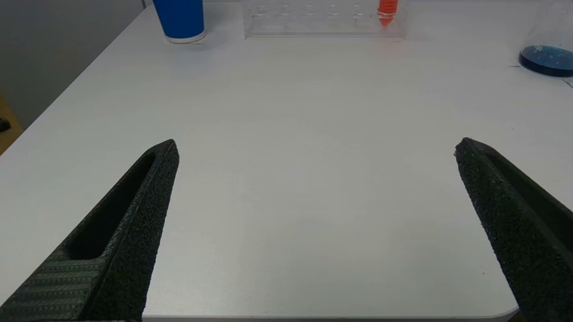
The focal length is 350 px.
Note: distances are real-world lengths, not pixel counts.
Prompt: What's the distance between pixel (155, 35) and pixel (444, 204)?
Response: Around 478 millimeters

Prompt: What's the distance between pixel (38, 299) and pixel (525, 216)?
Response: Around 106 millimeters

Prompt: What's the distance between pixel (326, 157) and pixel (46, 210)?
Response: Around 230 millimeters

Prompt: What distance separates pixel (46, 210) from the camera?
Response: Around 276 millimeters

